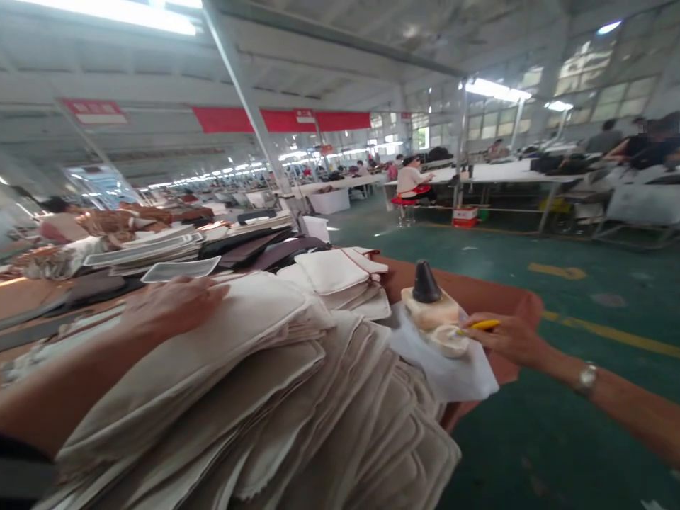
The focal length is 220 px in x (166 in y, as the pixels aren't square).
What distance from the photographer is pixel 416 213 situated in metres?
3.918

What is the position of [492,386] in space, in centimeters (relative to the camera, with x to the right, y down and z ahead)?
(26.2, 30.0, 35.3)

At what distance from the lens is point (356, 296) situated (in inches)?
24.86

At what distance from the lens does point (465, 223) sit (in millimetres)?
3123

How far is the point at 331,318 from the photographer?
414 mm

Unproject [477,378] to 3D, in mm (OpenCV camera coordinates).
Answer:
(259, 310, 391)

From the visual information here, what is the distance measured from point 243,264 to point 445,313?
0.951 metres

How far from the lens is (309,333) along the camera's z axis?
0.373 meters

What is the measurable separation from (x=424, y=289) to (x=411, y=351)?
18.8 cm

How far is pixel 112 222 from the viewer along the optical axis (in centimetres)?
160.6

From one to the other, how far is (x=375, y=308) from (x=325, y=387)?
0.325 m

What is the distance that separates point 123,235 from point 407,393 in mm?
2037

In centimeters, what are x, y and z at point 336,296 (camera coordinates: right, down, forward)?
(-0.7, 15.7, 63.6)

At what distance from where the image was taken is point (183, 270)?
47.72 inches

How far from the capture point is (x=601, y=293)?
142.1 cm

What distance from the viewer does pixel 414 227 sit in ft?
12.326
